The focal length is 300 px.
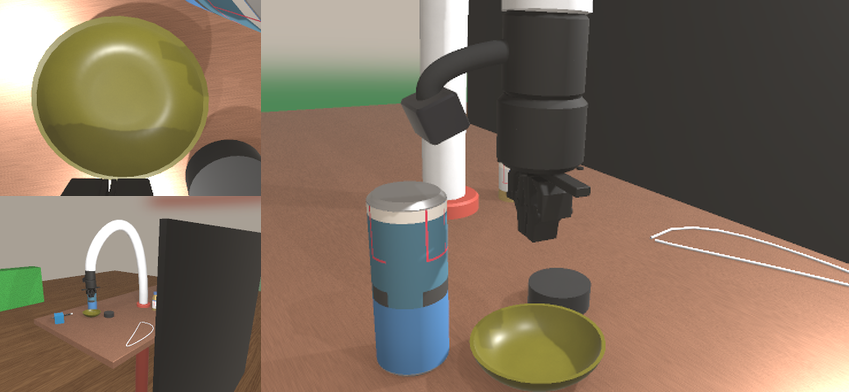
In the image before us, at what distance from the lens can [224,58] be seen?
0.181 metres

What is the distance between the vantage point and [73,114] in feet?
0.627

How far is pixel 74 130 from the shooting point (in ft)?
0.629

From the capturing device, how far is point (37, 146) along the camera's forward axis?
0.209 meters

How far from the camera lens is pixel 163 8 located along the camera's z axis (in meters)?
0.173
